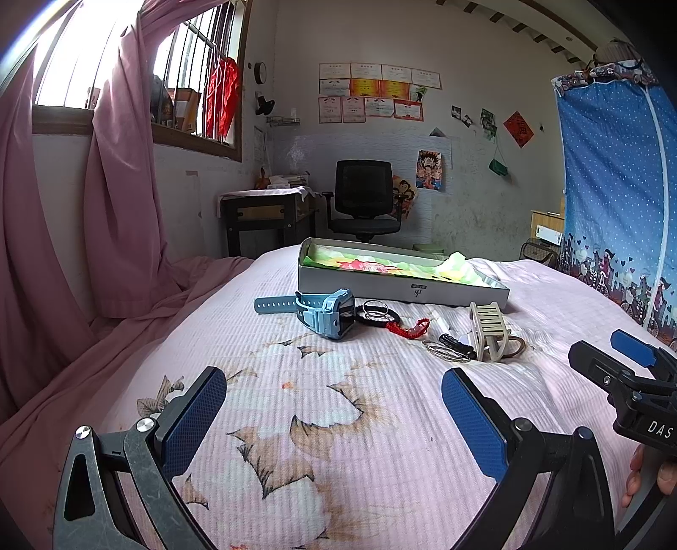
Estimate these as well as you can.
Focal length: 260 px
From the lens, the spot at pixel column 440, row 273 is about 0.543 m away.
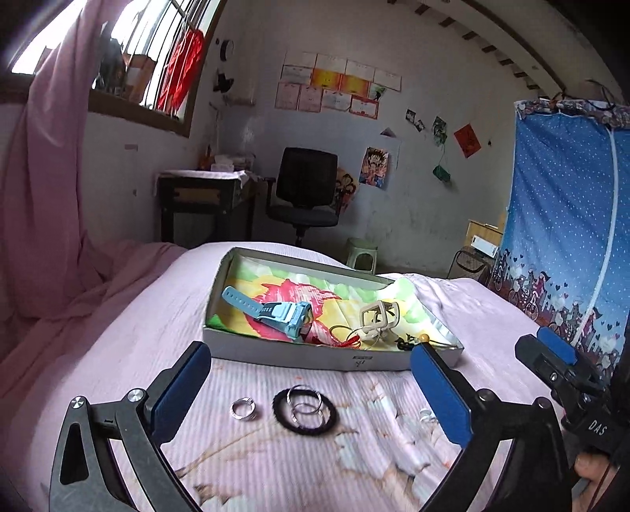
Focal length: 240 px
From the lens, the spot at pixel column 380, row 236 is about 2.346 m away.
